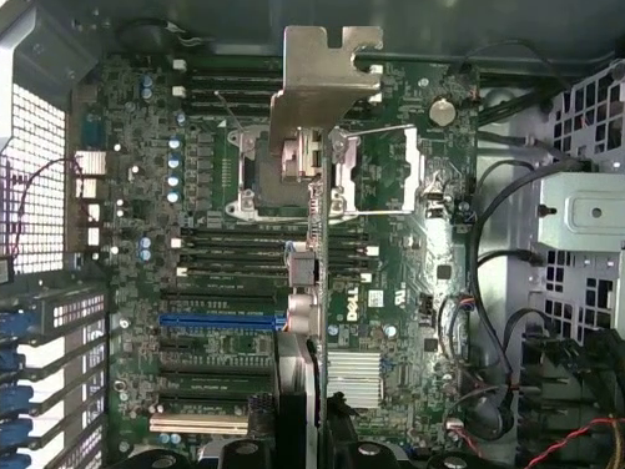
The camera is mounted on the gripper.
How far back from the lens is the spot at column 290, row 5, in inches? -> 12.0 in.
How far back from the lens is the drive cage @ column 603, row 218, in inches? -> 12.4 in.
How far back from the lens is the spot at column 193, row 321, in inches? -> 14.8 in.
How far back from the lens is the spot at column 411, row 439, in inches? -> 15.3 in.
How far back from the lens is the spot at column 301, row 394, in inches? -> 5.2 in.
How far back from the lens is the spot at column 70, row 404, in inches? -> 12.2 in.
